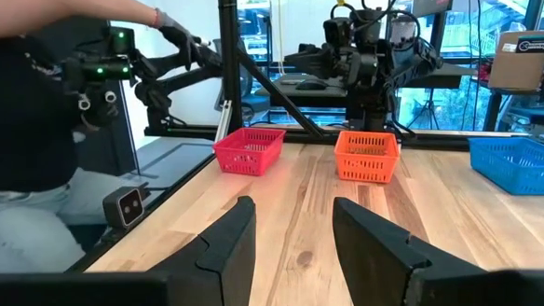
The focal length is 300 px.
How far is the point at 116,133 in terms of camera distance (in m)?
2.56

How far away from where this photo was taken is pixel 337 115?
1205mm

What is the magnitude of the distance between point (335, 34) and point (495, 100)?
94.76 inches

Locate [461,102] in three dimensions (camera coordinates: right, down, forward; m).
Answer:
(1.805, -0.483, 2.863)

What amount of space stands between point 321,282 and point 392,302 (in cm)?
28.4

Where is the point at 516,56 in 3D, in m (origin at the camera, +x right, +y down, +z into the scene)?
(1.597, -0.630, 1.965)

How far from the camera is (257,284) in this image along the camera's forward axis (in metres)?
0.33

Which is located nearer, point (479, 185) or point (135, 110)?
point (479, 185)

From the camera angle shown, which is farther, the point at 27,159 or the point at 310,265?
the point at 27,159

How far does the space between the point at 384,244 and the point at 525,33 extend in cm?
256.2

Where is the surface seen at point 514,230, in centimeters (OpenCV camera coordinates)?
(32.8, 10.5, 40.4)

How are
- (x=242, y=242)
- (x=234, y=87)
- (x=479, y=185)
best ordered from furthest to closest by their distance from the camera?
1. (x=234, y=87)
2. (x=479, y=185)
3. (x=242, y=242)

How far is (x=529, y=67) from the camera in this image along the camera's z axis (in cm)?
193.9

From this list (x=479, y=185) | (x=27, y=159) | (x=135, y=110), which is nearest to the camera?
(x=479, y=185)

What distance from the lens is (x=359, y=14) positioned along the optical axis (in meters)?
0.61

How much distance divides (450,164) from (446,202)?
18.4 cm

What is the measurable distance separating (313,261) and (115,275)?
349mm

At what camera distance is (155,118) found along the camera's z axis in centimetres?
86.6

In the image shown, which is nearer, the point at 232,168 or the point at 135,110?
the point at 232,168

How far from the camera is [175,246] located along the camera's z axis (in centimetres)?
39.0

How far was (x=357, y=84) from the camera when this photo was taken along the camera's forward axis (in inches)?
27.78

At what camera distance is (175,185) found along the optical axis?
0.56 m

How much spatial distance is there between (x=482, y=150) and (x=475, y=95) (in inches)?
100.51
